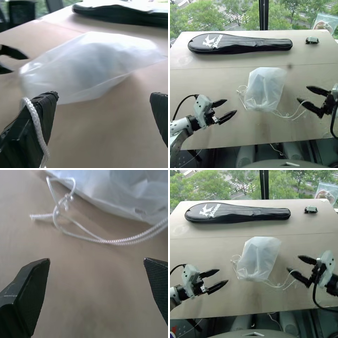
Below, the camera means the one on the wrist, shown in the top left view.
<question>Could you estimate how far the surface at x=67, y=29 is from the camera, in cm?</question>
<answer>50.2 cm</answer>
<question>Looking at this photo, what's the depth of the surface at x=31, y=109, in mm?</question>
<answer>64 mm</answer>
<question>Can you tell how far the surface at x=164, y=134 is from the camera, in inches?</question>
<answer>3.1 in</answer>
